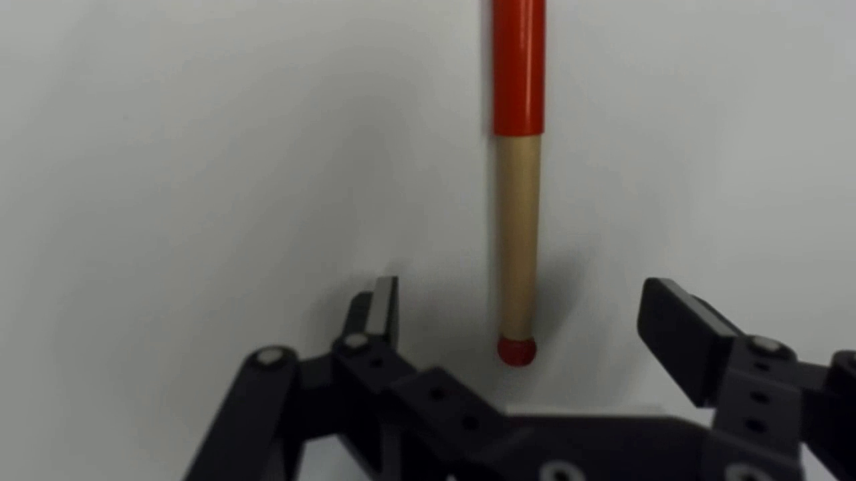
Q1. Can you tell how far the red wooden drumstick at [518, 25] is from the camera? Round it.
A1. ~14 cm.

